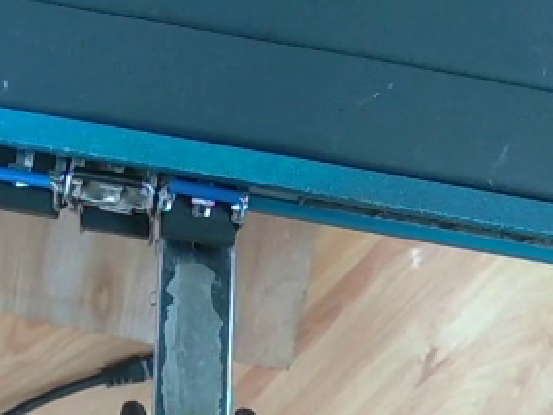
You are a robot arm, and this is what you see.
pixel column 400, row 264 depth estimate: 433 millimeters
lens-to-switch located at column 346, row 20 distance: 114 millimeters
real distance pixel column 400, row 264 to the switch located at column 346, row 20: 330 millimeters
